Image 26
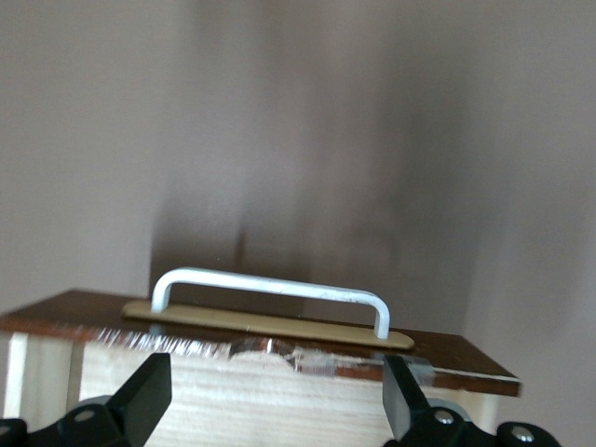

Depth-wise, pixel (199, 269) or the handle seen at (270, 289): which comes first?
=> The handle seen at (270, 289)
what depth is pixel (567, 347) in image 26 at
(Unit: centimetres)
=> 42.2 cm
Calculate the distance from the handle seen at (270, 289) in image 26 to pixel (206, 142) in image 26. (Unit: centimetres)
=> 19.7 cm
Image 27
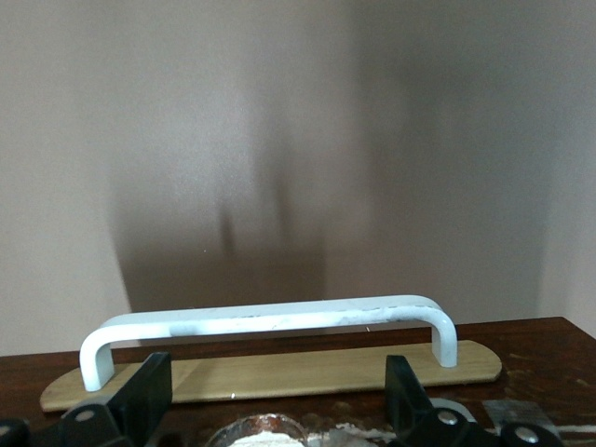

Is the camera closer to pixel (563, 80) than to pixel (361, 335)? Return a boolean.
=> False
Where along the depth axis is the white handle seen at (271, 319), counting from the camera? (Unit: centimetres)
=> 15.1 cm
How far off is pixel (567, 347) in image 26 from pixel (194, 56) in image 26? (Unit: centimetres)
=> 53.6 cm
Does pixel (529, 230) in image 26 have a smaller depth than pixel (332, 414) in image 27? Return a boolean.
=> False
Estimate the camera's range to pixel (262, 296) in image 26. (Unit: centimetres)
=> 40.5 cm
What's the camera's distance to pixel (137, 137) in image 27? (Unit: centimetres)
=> 27.6 cm
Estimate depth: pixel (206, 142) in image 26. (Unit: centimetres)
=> 38.5 cm
